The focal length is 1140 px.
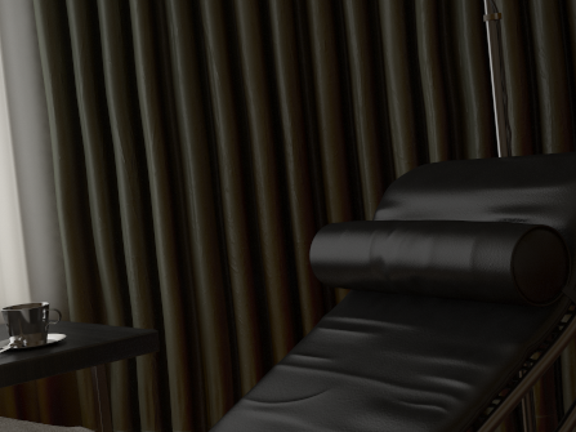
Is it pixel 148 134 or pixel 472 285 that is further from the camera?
pixel 148 134

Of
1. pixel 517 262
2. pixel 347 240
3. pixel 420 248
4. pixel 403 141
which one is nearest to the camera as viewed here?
pixel 517 262

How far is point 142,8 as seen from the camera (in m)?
3.07

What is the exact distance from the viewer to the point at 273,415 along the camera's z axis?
203cm

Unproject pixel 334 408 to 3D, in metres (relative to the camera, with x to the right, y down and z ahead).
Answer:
(0.08, 0.33, 1.94)

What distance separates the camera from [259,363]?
3100mm

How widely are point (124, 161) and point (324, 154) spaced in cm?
55

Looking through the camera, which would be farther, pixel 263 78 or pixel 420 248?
pixel 263 78

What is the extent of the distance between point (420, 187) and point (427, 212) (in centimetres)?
7

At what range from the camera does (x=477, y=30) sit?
293 centimetres

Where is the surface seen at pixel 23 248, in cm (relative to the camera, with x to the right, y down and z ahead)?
(-76, 9, 321)

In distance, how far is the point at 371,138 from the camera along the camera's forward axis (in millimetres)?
3057

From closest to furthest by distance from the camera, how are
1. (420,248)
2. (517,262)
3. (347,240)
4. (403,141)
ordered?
(517,262), (420,248), (347,240), (403,141)

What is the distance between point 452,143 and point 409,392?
1.29m

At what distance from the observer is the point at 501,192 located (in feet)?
6.69

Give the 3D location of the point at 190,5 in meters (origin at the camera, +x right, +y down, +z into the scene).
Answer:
(-0.27, -0.57, 3.08)

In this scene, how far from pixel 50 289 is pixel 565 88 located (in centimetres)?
153

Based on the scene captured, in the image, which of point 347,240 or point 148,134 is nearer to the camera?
point 347,240

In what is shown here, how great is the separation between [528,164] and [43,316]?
981 millimetres

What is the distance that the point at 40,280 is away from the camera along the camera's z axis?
325cm

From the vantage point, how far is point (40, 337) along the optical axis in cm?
225

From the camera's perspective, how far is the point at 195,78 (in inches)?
121

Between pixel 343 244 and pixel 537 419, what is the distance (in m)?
1.04
